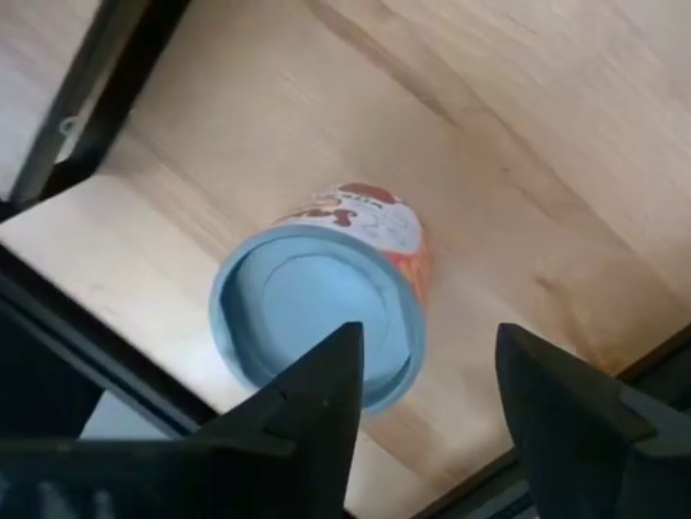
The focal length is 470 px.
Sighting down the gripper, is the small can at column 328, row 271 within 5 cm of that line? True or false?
true
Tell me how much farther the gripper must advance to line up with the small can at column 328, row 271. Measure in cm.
about 3.4 cm
